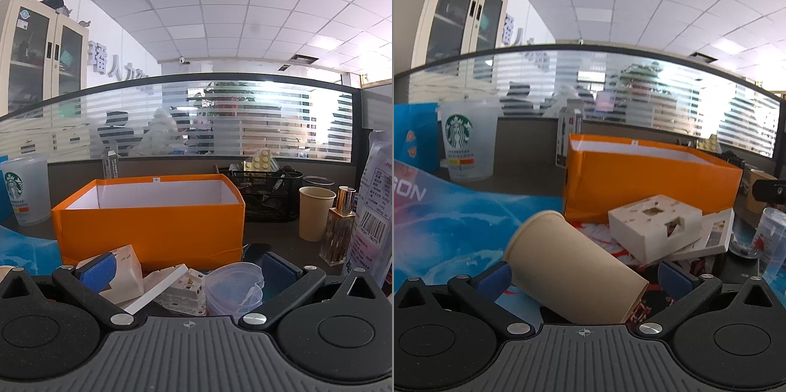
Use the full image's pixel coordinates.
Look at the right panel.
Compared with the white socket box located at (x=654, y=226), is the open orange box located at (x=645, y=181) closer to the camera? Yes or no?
No
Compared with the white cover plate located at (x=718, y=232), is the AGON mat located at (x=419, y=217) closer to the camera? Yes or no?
No
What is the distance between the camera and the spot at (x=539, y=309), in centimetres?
16.6cm
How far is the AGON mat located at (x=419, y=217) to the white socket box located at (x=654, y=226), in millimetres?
329mm
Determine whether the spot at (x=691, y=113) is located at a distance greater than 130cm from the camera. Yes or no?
No
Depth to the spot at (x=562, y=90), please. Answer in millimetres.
556mm
